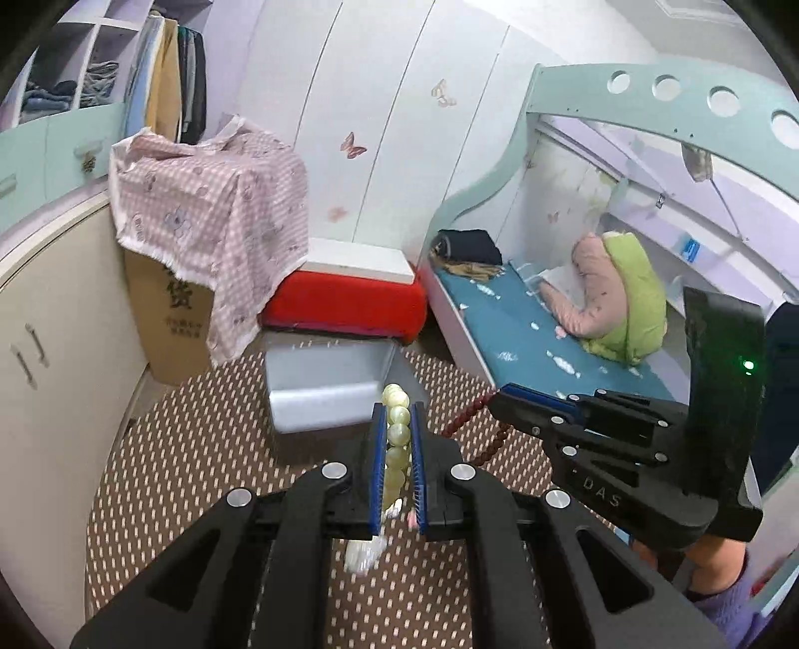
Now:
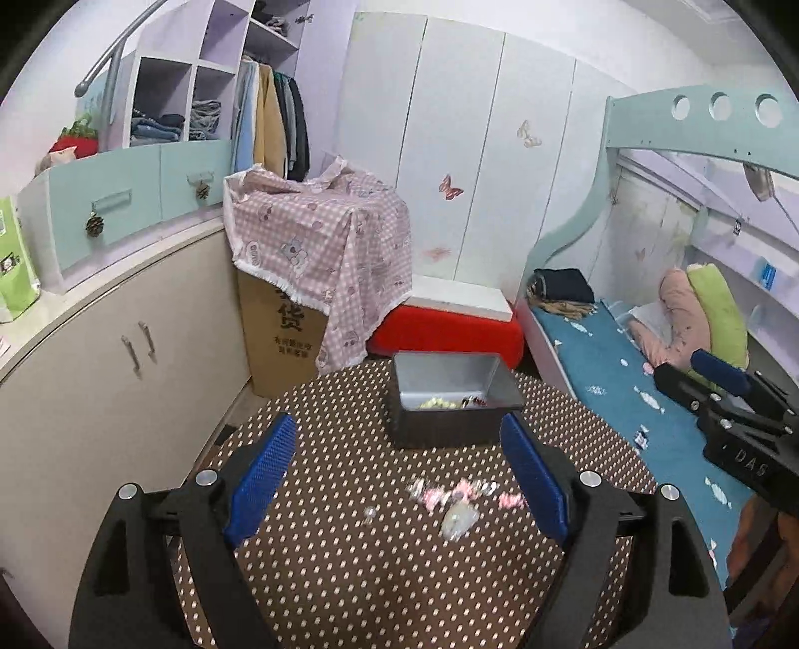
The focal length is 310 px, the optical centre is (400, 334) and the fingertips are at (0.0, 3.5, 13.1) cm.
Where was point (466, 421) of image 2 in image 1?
[349, 432]
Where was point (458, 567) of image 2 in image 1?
[373, 603]
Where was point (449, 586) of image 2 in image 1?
[368, 625]
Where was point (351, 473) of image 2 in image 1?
[228, 491]
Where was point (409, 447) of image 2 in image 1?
[286, 458]
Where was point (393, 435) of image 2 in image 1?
[269, 440]
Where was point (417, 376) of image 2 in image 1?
[298, 370]
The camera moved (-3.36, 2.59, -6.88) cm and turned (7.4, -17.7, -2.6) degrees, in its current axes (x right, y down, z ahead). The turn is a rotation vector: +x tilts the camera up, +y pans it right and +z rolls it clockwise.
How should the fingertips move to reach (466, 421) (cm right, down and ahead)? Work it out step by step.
In image 1: (349, 432)
Lens distortion: small
Without the rotation = (349, 432) rotated by (-7.4, 17.7, 2.6) degrees = (440, 477)
Shift in y = 477 - 421 = 56 px
Pixels from centre = 477 - 334 = 143 px
Depth = (focal length * move down - pixels from centre * move ahead) / shift = (310 * 2.59 - 143 * (-6.88)) / 56 = (802.9 - (-983.84)) / 56 = 1786.74 / 56 = 31.9 cm
Right of the camera: about 7.1 cm
Down from the camera: about 9.3 cm
From the fingertips = (right, down, depth) - fingertips = (7.1, 9.3, 31.9) - (0.0, 3.5, 13.1) = (7.1, 5.8, 18.8) cm
If I closed now, would that point be between the fingertips? no
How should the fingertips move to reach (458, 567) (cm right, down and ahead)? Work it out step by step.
In image 1: (373, 603)
Lens distortion: too large to triangulate
Depth by eye: about 21.6 cm
Right of the camera: about 5.2 cm
Down from the camera: about 20.9 cm
From the fingertips = (right, down, depth) - fingertips = (5.2, 20.9, 21.6) - (0.0, 3.5, 13.1) = (5.2, 17.4, 8.5) cm
If I closed now, would that point be between the fingertips? no
